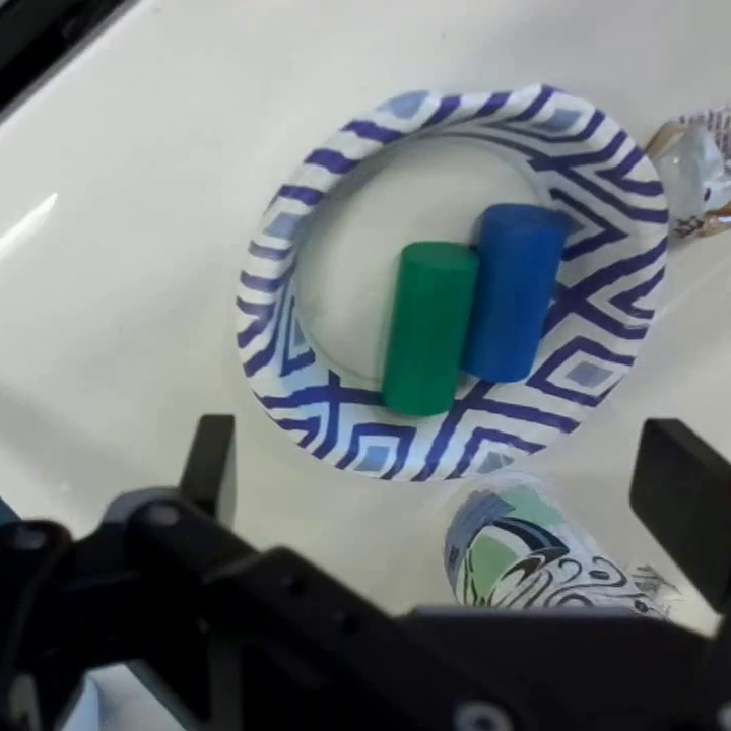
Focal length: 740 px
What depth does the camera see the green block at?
26.0 cm from the camera.
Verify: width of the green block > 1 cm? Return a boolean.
True
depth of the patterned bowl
It's 24.5 cm away.
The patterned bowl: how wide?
Around 14.9 cm, I'd say.
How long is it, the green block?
I'd say 6.7 cm.
